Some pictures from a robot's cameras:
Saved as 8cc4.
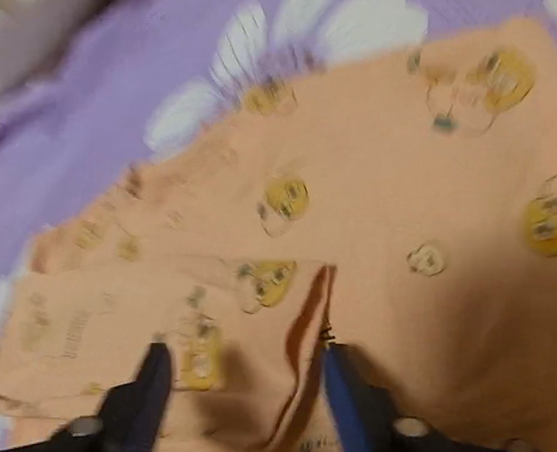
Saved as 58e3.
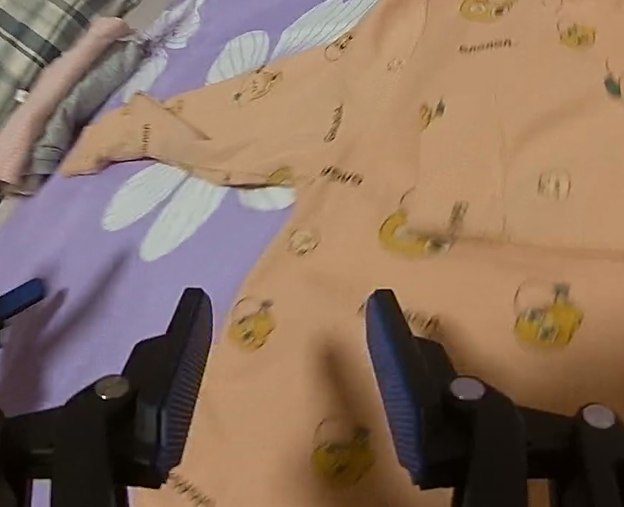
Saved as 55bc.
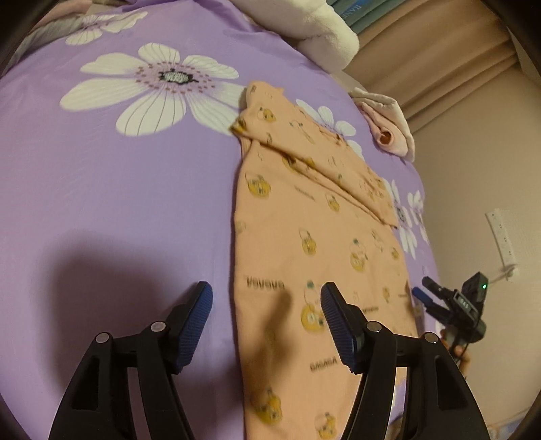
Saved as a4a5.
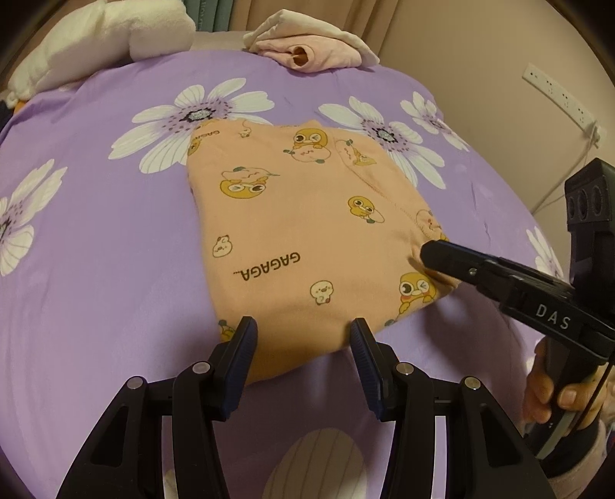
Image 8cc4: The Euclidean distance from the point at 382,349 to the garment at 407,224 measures 44 mm.
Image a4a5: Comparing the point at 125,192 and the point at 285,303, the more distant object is the point at 125,192.
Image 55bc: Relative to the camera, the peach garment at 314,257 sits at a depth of 187 mm.
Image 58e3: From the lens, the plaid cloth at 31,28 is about 629 mm away.
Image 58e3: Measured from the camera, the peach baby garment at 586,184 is 146 mm away.
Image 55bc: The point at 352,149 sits 421 mm from the camera.
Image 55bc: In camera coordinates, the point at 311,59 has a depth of 403 mm.
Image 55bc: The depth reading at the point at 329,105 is 463 mm.
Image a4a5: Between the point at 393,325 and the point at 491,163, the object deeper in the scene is the point at 491,163.
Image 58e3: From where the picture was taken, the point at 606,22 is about 179 mm away.
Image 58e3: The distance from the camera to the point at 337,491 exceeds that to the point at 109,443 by 76 mm.
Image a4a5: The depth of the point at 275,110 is 304 mm.
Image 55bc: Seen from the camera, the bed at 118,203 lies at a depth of 103 mm.
